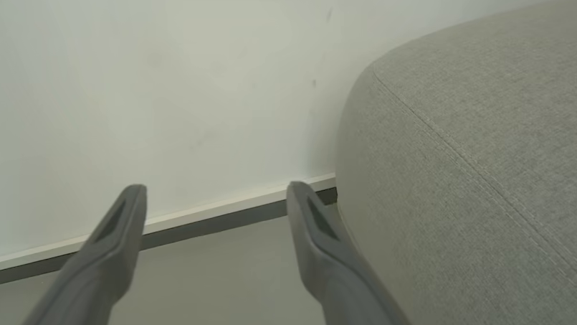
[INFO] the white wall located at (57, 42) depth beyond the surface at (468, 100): 0.13 m
